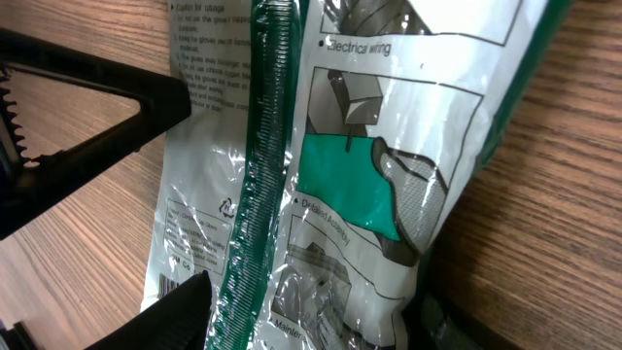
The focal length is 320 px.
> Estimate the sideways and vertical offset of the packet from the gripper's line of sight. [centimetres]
0.6 cm to the right, then 4.1 cm up
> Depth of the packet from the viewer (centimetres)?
8.6 cm
